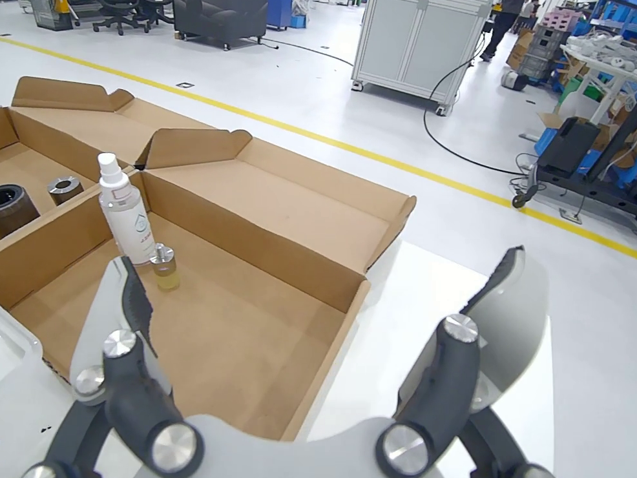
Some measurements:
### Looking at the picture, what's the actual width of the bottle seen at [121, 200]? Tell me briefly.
Looks like 4 cm.

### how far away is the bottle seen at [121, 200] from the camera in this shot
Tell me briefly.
Approximately 31 cm.

